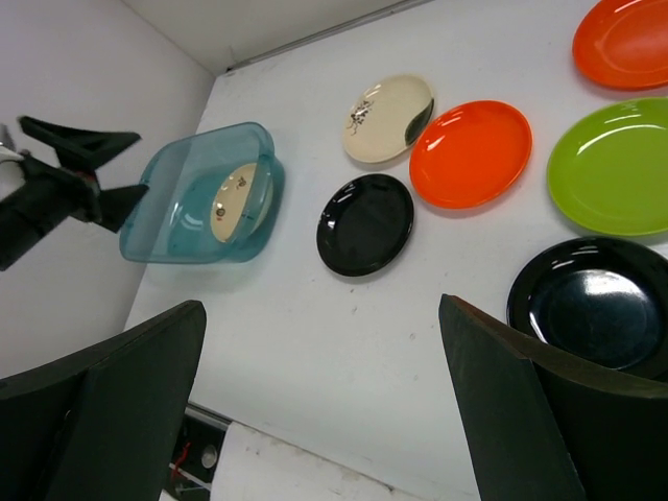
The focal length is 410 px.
> What's the remaining forward stroke to the lime green plate at column 609, row 164 (cm)? Roughly is fine. Just the number.
25
> By how much, and which way, is the orange plate at column 470, row 156 off to the side of the gripper (cm)? Roughly is fine.
right: 17
> Relative to the gripper, is the lime green plate at column 609, row 164 on the left?
no
